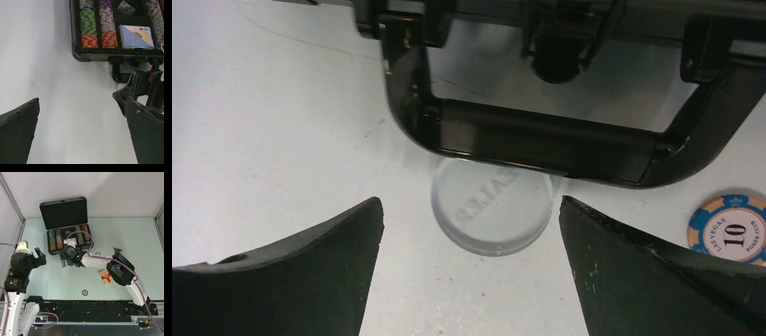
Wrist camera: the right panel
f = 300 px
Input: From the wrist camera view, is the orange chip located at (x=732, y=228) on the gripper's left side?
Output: No.
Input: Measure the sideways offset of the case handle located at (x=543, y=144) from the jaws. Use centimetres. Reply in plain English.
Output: Seen from the wrist camera, the case handle located at (x=543, y=144) is offset from the fingertips by 3.1 cm right.
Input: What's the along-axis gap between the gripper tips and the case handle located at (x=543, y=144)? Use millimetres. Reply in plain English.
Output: Moving straight along its axis, the tool tip reaches the level of the case handle located at (x=543, y=144) after 9 mm.
